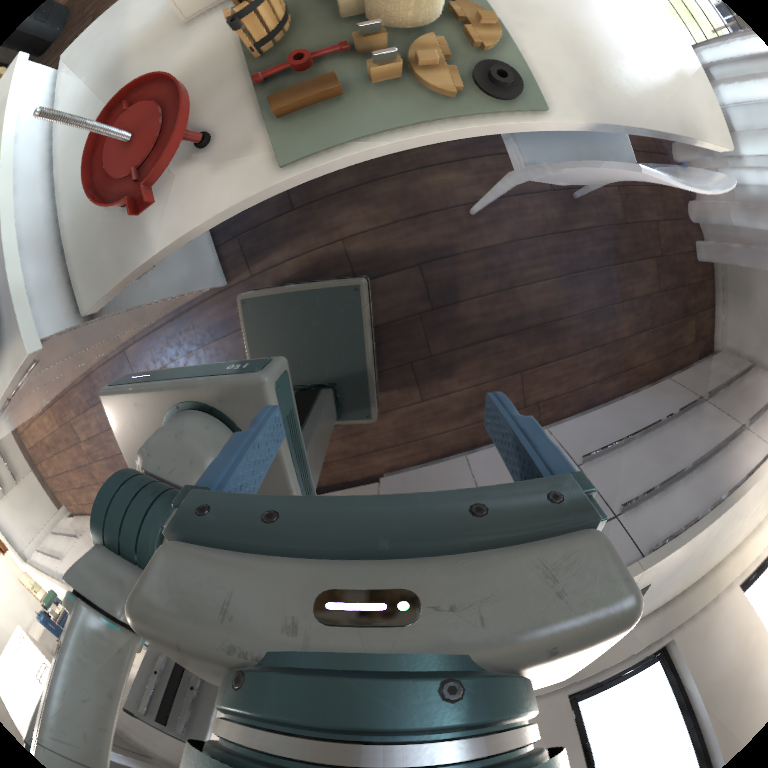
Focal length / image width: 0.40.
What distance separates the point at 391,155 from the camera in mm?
932

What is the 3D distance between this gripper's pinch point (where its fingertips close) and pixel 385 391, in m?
1.130

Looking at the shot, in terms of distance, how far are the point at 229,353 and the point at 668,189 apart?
2.336 meters

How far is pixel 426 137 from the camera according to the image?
1.110 ft

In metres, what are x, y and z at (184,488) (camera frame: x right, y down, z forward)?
(-0.071, 0.037, 0.089)

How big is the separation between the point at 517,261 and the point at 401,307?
507 millimetres

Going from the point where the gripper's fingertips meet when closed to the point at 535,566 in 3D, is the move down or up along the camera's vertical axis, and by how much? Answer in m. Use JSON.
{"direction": "down", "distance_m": 0.019}

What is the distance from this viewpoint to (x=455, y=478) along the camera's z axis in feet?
3.886

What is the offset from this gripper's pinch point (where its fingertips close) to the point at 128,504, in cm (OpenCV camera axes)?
(-24.7, 10.0, 4.8)

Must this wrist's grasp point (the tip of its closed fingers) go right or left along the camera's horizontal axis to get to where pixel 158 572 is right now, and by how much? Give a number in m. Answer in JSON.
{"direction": "left", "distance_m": 0.049}

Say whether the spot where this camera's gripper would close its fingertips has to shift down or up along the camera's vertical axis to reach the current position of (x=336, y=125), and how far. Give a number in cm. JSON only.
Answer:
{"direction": "up", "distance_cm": 37.2}

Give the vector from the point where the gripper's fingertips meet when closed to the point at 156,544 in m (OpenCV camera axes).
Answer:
(-0.207, 0.130, 0.038)

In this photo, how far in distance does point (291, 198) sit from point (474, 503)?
124.0cm

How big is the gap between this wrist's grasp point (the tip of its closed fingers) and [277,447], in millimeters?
58

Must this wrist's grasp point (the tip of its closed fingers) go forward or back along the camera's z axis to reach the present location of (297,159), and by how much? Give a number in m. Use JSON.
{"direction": "forward", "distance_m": 0.173}

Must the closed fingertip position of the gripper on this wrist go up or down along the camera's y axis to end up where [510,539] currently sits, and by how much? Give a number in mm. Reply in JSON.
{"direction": "down", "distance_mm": 16}

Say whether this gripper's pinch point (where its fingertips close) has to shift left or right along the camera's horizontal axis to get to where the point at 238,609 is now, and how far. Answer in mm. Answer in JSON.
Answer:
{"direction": "left", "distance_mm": 26}

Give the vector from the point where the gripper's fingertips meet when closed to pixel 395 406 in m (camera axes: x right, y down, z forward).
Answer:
(0.050, 0.080, 1.156)

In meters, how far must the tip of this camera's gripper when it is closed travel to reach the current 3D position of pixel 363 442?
1.256

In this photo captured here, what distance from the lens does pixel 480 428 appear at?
136.1cm
